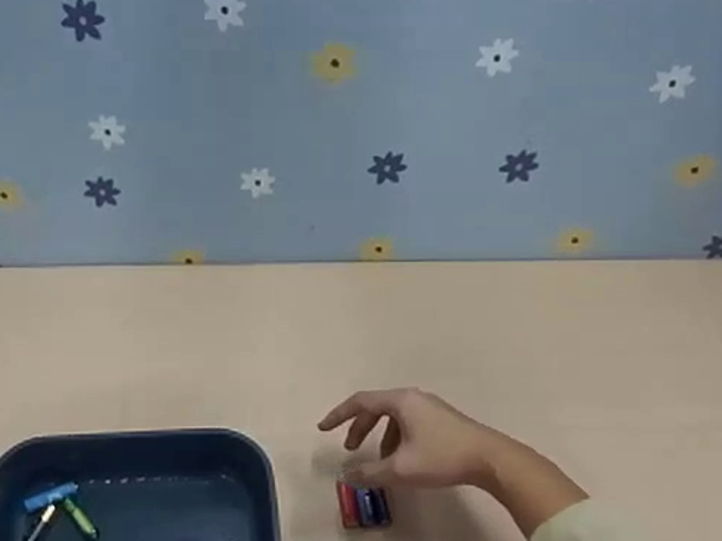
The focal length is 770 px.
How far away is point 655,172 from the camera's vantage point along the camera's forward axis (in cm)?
90.1

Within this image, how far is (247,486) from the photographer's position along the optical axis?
2.185 feet

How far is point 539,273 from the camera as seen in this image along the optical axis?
95.1 cm

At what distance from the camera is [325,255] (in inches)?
35.19

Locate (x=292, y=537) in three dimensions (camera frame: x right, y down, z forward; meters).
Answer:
(-0.057, 0.234, 0.662)

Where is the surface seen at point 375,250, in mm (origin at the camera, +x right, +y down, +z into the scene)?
(14, -20, 911)

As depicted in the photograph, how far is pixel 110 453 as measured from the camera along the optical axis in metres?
0.67

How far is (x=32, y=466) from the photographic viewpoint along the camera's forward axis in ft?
2.15

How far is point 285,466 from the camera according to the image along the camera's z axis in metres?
0.71

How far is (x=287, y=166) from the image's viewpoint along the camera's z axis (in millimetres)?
822

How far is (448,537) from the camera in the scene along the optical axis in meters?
0.69
